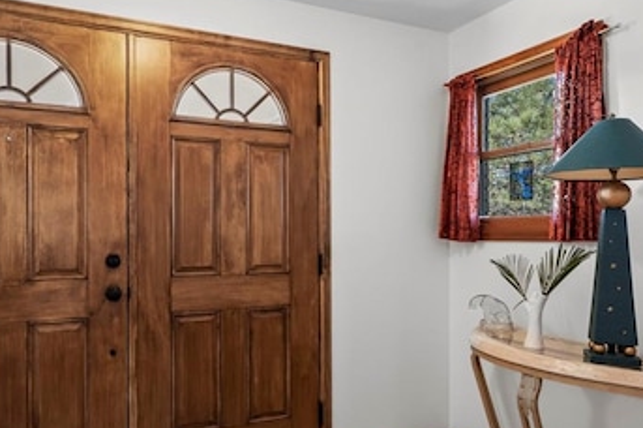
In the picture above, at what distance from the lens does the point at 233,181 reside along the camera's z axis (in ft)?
9.35

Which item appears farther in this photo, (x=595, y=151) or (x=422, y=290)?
(x=422, y=290)

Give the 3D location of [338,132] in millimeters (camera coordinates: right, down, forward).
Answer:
(84, -465, 3162)

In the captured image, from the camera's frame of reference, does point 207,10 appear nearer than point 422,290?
Yes

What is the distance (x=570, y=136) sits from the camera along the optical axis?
2.66 meters

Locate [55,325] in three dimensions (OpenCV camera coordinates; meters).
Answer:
(-1.22, 0.51, 2.41)

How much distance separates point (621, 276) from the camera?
7.03 ft

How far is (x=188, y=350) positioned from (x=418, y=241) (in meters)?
1.54

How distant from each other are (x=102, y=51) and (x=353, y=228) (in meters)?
1.63

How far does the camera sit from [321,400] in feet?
10.0

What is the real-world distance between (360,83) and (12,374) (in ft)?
7.74

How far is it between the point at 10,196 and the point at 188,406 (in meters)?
1.32

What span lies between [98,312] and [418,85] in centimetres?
228

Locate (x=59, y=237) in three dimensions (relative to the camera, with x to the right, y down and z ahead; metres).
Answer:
(-1.21, 0.11, 2.42)

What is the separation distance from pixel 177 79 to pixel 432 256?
1853 mm

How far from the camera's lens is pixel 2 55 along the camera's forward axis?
2332 millimetres

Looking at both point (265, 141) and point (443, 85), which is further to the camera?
point (443, 85)

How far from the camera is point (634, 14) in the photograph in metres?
2.52

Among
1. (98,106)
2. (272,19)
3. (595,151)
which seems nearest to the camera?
(595,151)

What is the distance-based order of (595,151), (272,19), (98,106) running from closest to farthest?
(595,151) → (98,106) → (272,19)

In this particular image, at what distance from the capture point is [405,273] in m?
3.37

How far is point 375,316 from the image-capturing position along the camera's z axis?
3.26m

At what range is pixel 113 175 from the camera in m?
2.53
